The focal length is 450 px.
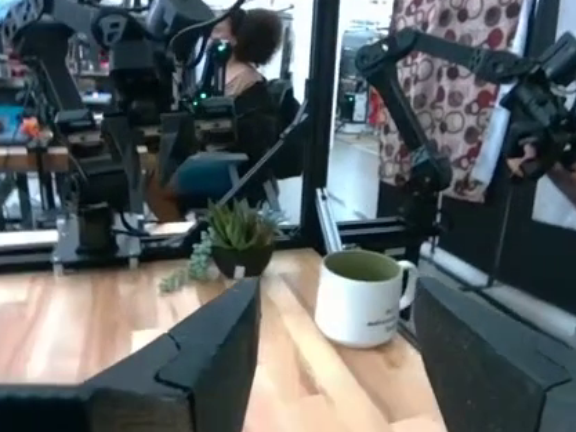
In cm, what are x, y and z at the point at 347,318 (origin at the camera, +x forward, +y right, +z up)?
(51.0, 6.8, -11.7)

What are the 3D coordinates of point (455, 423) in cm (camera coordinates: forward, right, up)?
(8.4, 3.2, -4.0)

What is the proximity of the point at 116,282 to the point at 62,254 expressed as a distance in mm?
104

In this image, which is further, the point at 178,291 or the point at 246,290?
the point at 178,291

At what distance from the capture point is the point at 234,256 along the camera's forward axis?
658 mm

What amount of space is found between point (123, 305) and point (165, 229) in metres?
0.244

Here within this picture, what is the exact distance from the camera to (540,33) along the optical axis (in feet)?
7.398

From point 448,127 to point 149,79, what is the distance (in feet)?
8.318

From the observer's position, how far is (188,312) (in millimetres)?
589

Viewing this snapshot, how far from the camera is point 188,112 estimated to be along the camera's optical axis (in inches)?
19.01

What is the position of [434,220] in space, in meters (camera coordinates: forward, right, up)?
(0.899, 0.298, -0.009)

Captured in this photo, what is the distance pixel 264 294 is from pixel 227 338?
577 mm

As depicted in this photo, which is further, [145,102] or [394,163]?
[394,163]

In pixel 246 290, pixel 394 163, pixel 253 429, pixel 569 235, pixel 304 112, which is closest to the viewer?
pixel 246 290

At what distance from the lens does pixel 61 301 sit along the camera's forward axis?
0.603 m

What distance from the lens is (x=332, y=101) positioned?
76.1 centimetres

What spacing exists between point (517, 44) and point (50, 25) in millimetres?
2413

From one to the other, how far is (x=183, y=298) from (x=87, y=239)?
0.195m

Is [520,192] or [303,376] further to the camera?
[520,192]

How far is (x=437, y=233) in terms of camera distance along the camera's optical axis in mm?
911

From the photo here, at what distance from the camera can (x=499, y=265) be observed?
102.17 inches

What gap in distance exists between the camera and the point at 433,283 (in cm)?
9.9

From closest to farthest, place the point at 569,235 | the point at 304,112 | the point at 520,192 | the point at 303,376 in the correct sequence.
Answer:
the point at 303,376 < the point at 304,112 < the point at 569,235 < the point at 520,192
